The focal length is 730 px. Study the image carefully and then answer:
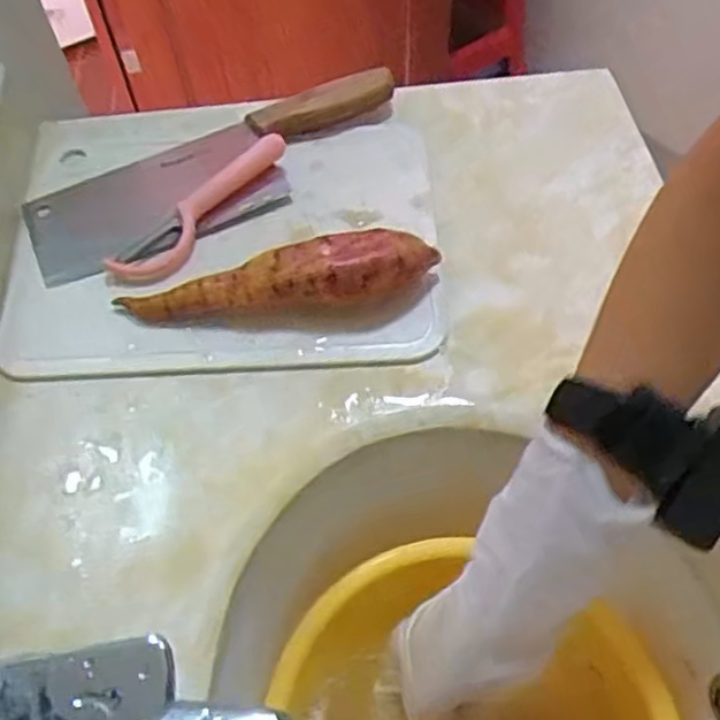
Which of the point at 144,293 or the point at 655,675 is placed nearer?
the point at 655,675

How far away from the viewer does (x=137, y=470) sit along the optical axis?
1.402ft

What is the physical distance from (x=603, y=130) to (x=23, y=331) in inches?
17.58

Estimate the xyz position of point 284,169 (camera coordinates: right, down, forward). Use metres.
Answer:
(-0.055, -0.140, 0.534)

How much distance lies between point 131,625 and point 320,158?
1.137ft

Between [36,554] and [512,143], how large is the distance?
44.0 cm

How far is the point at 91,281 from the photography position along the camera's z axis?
1.608ft

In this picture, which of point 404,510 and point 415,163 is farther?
point 415,163

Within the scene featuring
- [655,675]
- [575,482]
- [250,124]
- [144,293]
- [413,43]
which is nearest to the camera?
[575,482]

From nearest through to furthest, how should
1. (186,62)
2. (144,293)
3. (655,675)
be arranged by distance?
1. (655,675)
2. (144,293)
3. (186,62)

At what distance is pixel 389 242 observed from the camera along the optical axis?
17.86 inches

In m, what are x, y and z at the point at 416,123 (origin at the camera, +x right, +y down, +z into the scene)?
(0.045, -0.186, 0.572)

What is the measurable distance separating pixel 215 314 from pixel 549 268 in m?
0.225

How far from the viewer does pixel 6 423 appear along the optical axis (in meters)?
0.442

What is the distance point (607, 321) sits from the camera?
0.336 meters

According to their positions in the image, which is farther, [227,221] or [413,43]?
[413,43]

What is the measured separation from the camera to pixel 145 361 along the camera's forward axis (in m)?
0.458

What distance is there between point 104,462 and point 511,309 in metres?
0.271

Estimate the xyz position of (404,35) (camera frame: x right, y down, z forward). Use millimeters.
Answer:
(92, -678, 1518)

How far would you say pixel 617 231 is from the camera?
50.3 centimetres

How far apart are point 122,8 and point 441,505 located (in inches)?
45.18

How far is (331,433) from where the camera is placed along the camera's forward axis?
0.434 m

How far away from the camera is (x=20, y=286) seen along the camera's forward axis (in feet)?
1.600
